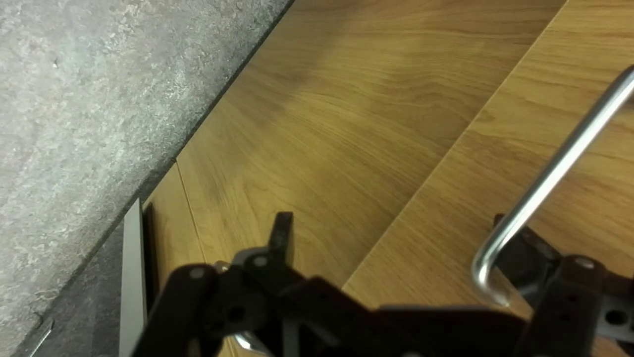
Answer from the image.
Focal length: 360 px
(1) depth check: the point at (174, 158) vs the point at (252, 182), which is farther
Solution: The point at (174, 158).
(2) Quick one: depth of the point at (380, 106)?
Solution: 13.5 inches.
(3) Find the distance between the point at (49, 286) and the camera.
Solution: 32.6 inches.
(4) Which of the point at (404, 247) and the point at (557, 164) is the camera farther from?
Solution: The point at (404, 247).
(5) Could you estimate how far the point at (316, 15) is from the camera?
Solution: 22.9 inches.
